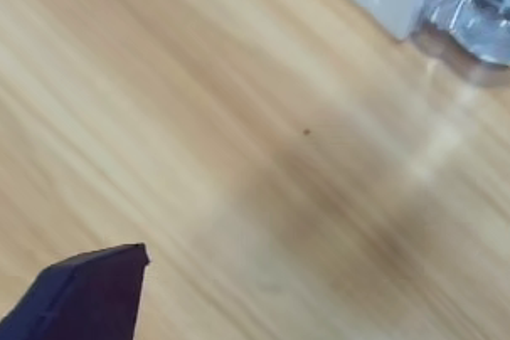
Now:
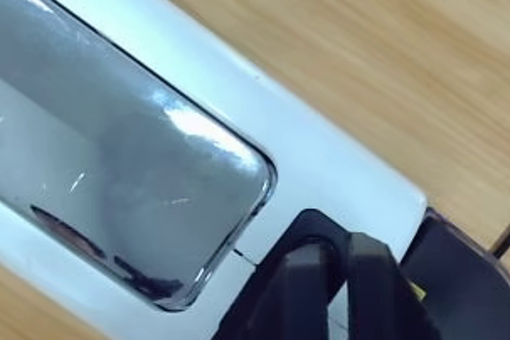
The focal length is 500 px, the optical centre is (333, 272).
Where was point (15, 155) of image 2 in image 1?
out of view
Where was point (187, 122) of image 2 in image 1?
out of view
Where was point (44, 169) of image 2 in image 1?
out of view
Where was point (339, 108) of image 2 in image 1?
out of view
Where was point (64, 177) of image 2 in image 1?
out of view
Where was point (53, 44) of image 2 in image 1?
out of view
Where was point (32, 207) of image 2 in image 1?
out of view
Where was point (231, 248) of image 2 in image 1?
out of view
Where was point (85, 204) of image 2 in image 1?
out of view
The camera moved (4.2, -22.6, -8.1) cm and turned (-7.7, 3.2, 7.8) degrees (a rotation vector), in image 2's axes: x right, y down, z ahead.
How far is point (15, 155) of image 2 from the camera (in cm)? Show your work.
Same point in image 1: out of view, so can't triangulate
Estimated depth ≈ 12.9 cm
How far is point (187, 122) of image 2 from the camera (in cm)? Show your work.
Same point in image 1: out of view, so can't triangulate
Estimated depth ≈ 13.1 cm
